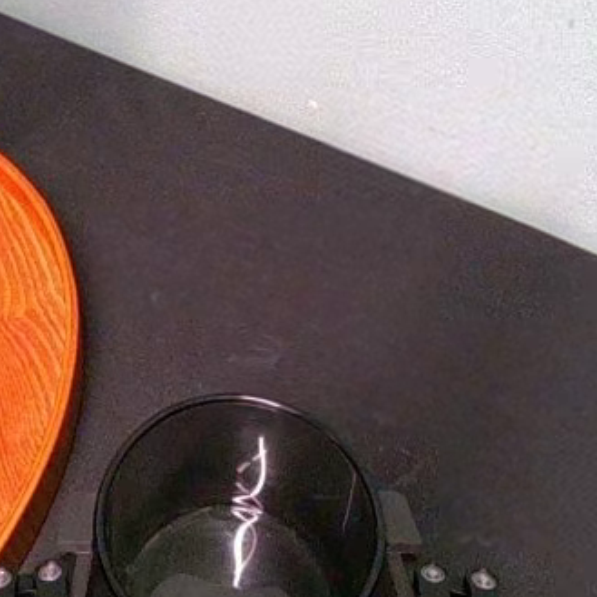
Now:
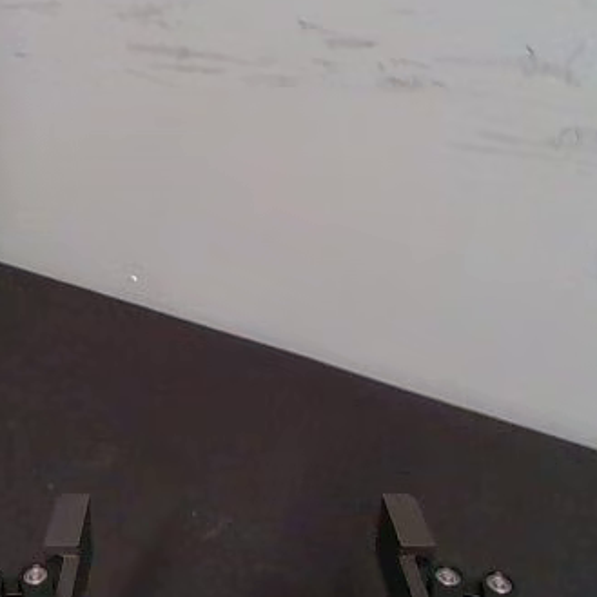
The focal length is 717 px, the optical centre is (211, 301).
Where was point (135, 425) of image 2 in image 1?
[306, 311]
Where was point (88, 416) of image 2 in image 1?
[247, 293]
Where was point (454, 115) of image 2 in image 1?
out of view
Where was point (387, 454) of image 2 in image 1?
out of view
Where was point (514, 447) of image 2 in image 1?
out of view
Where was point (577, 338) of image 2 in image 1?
out of view
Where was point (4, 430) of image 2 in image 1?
[144, 304]
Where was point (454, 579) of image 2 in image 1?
on the gripper
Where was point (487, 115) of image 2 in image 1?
out of view
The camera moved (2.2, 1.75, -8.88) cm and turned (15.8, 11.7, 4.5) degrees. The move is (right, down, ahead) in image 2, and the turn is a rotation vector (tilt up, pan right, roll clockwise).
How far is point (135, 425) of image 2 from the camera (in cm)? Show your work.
Match in image 1: (306, 311)
Lens distortion: small
Without the rotation = (306, 311) rotated by (-15.8, -11.7, -4.5) degrees = (168, 512)
Parallax in y = 512 - 425 = 87 px
Pixels from centre = 512 - 301 = 211 px
Depth = (focal length * move down - pixels from centre * move ahead) / parallax = (717 * 1.75 - 211 * (-8.88)) / 87 = (1254.75 - (-1873.68)) / 87 = 3128.43 / 87 = 36.0 cm
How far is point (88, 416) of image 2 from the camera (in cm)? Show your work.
Match in image 1: (247, 293)
Lens distortion: small
Without the rotation = (247, 293) rotated by (-15.8, -11.7, -4.5) degrees = (105, 500)
Parallax in y = 500 - 416 = 84 px
Pixels from centre = 500 - 301 = 199 px
Depth = (focal length * move down - pixels from centre * move ahead) / parallax = (717 * 1.75 - 199 * (-8.88)) / 84 = (1254.75 - (-1767.12)) / 84 = 3021.87 / 84 = 36.0 cm
